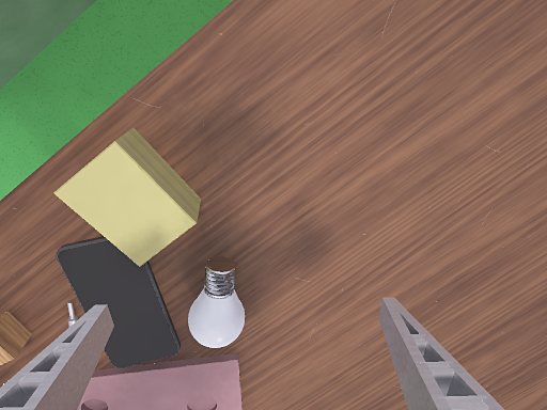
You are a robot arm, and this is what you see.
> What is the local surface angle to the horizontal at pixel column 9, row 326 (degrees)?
90
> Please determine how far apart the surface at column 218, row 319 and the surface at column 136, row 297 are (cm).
8
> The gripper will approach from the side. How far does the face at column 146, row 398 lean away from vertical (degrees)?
90
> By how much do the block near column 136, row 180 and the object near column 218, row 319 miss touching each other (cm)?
4
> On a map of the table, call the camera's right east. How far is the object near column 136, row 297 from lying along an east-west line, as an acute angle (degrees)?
80
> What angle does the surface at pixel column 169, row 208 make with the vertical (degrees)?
90
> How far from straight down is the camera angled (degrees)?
24
